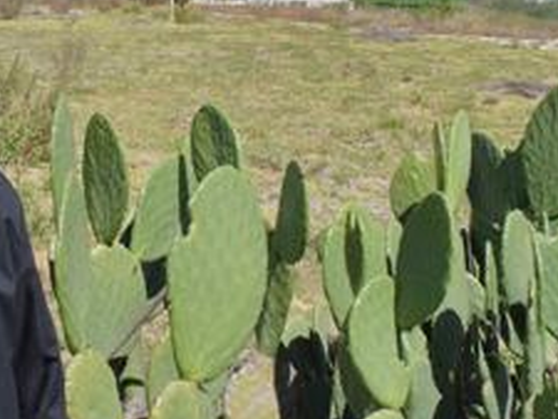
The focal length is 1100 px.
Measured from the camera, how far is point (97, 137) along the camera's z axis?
9.85 feet

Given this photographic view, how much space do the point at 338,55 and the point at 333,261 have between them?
1503 cm

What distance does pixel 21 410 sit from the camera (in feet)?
5.53

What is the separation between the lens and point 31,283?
1.61m

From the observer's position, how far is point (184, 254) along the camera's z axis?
2.59 metres

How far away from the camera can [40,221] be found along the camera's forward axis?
6.28 metres

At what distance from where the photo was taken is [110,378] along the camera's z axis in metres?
2.66

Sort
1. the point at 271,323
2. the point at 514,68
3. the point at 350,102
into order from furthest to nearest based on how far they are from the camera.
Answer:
1. the point at 514,68
2. the point at 350,102
3. the point at 271,323

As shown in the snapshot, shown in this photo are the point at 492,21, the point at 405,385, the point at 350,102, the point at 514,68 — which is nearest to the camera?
the point at 405,385

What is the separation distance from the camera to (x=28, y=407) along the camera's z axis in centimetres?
167

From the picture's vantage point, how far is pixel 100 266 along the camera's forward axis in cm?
292

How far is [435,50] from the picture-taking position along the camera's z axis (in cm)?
1974

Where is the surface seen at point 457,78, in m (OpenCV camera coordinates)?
(2.33, -1.74, 14.93)

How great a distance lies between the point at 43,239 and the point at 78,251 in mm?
3548

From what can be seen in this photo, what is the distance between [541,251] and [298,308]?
2530mm

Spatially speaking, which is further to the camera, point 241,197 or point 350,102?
point 350,102

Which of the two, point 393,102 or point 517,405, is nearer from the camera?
point 517,405

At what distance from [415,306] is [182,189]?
87cm

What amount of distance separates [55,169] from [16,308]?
115cm

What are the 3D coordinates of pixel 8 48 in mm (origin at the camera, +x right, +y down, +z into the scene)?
(-4317, -2582, 17253)

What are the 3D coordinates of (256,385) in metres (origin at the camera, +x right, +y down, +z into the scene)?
(-0.06, 0.47, 2.98)

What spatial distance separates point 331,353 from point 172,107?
25.1ft

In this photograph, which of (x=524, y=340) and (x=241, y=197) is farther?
(x=524, y=340)
